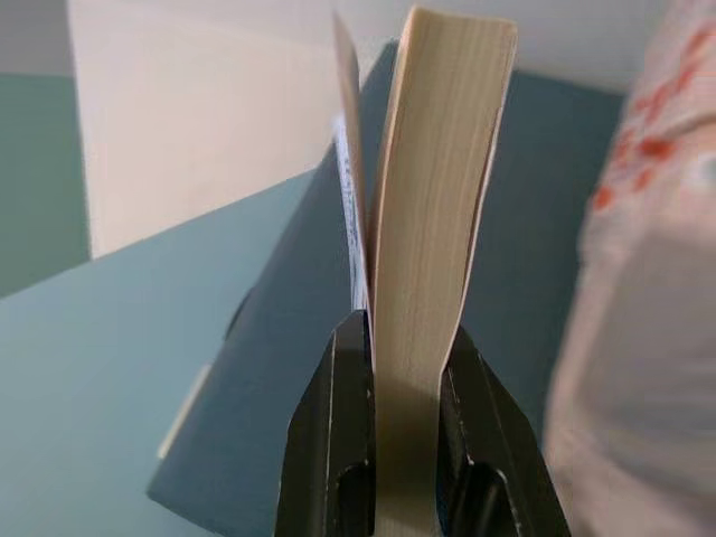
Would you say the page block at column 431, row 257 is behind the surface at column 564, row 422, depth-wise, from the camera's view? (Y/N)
N
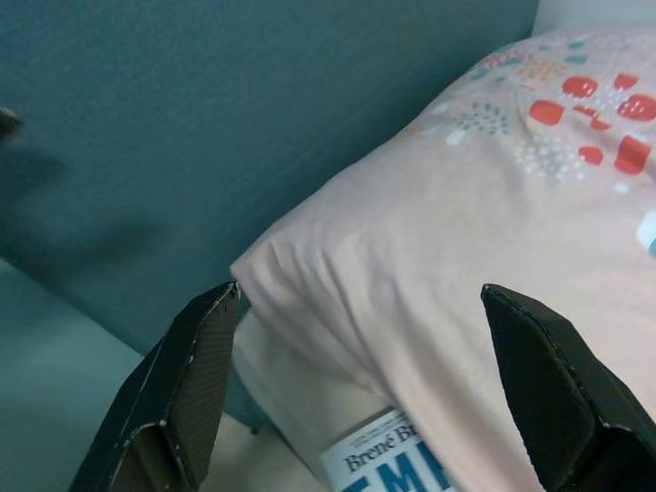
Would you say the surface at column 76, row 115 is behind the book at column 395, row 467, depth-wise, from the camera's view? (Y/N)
N
